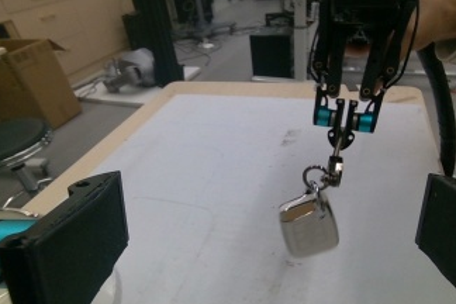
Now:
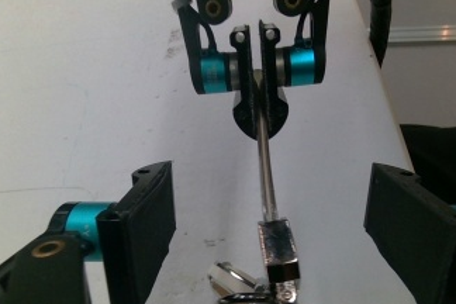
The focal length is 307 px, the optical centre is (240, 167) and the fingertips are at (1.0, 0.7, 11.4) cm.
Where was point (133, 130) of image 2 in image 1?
[249, 182]
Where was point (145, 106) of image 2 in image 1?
[260, 170]
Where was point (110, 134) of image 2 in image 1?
[233, 182]
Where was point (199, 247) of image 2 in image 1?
[281, 264]
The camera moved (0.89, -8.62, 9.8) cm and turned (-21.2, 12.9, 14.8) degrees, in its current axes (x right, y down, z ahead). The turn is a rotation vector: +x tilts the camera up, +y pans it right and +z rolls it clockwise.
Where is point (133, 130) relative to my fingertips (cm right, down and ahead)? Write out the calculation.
Same point in image 1: (249, 182)
Lens distortion: small
Without the rotation = (249, 182) rotated by (21.2, -12.9, -14.8) degrees = (166, 71)
Shift in y = 71 − 130 = -59 px
Pixels from centre = 71 − 167 = -96 px
Depth = (focal length × move down − pixels from centre × move ahead) / shift = (307 × (-8.62) − (-96) × 9.8) / (-59) = (-2646.34 − (-940.8)) / (-59) = -1705.54 / (-59) = 28.9 cm
Right of the camera ≈ -10.3 cm
Down from the camera ≈ -3.6 cm
Offset = (right, down, depth) − fingertips = (-10.3, -3.6, 28.9) − (1.0, 0.7, 11.4) = (-11.3, -4.3, 17.5) cm
Would the fingertips close on that exact spot? no
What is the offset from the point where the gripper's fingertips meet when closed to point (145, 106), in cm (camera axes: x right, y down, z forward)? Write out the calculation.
Same point in image 1: (260, 170)
Lens distortion: small
Without the rotation = (260, 170) rotated by (21.2, -12.9, -14.8) degrees = (174, 55)
Shift in y = 55 − 106 = -51 px
Pixels from centre = 55 − 167 = -112 px
Depth = (focal length × move down − pixels from centre × move ahead) / shift = (307 × (-8.62) − (-112) × 9.8) / (-51) = (-2646.34 − (-1097.6)) / (-51) = -1548.74 / (-51) = 30.4 cm
Right of the camera = (x − centre x) × depth / focal length = (145 − 240) × 30.4 / 307 = -9.4 cm
Down from the camera = (y − centre y) × depth / focal length = (106 − 167) × 30.4 / 307 = -6.0 cm
Offset = (right, down, depth) − fingertips = (-9.4, -6.0, 30.4) − (1.0, 0.7, 11.4) = (-10.4, -6.7, 19.0) cm
Would the fingertips close on that exact spot? no
